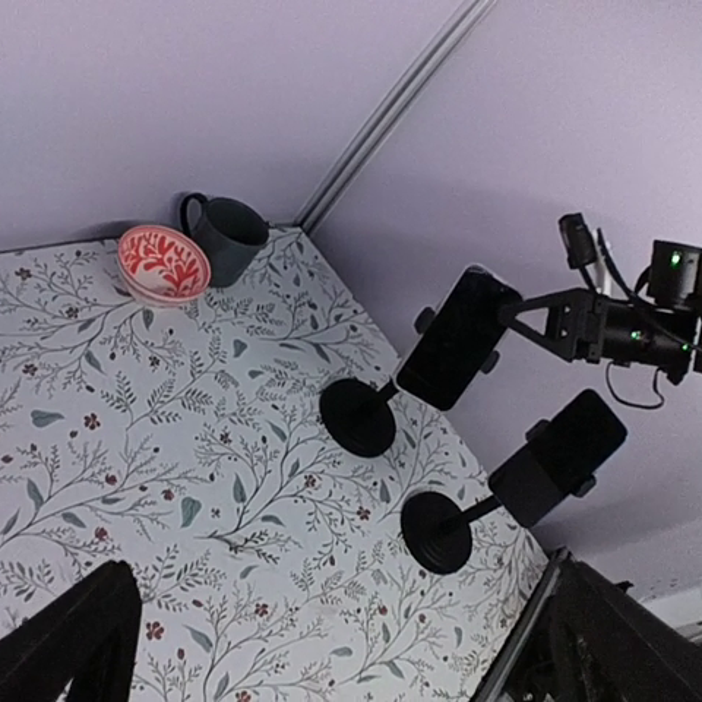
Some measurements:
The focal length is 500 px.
Input: Camera view: the phone at 465,329 left or right of the gripper?
1) left
2) right
Output: 2)
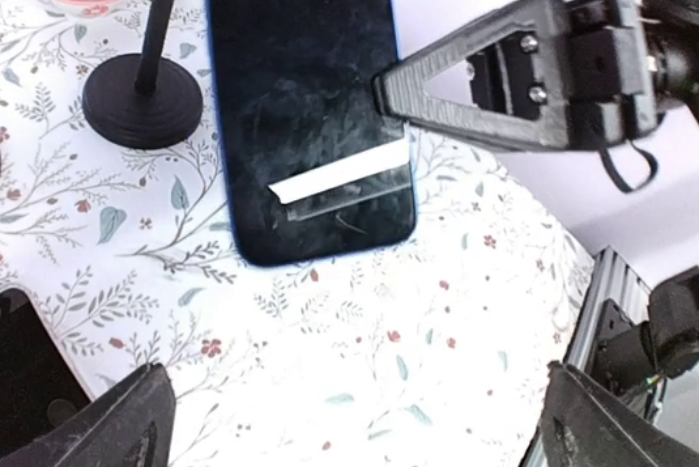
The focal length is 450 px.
Input: Camera view: the black gooseneck phone stand at 143,100 left or right of the gripper?
1) right
2) left
Output: 2)
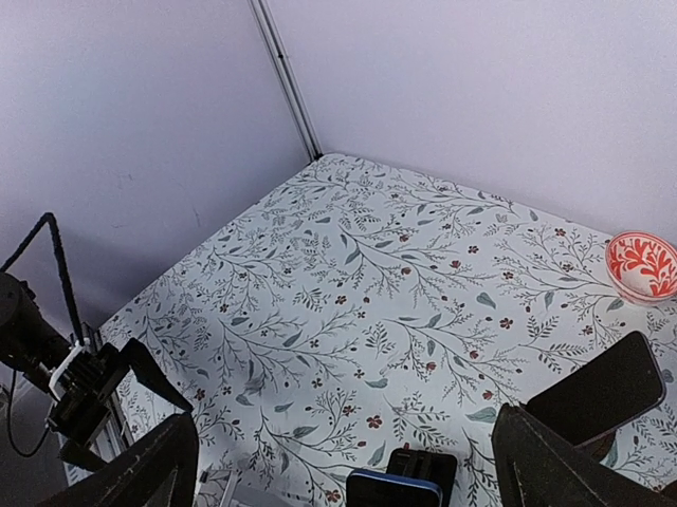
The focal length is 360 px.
Input: Camera view: the phone at 619,386 left or right of the gripper?
1) right
2) left
Output: 1)
